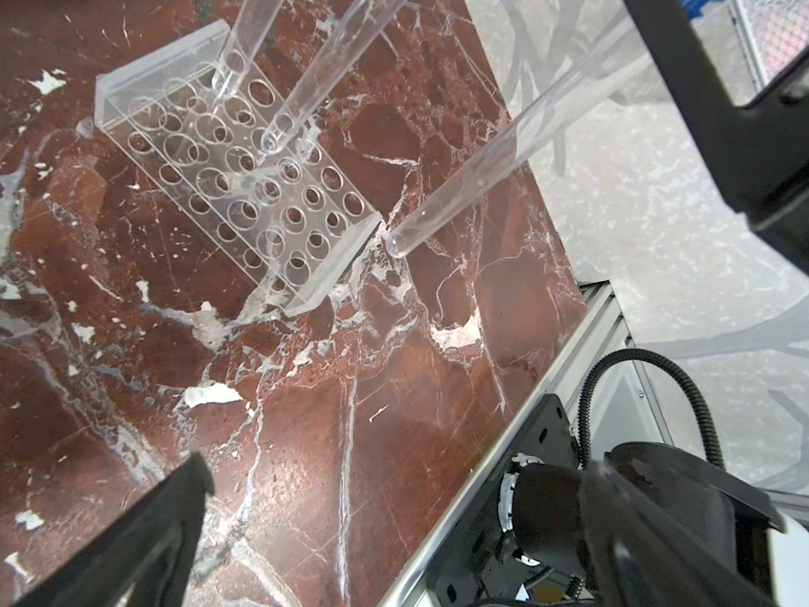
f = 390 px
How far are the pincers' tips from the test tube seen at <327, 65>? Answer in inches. 6.6
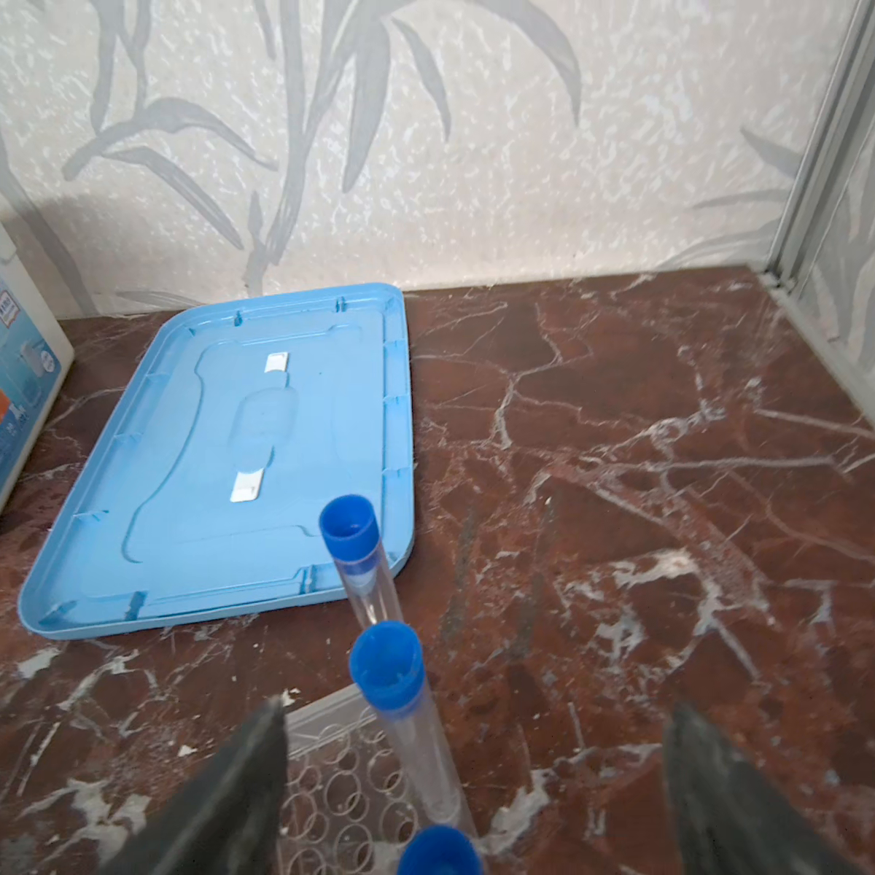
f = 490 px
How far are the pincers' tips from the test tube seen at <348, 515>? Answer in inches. 2.6
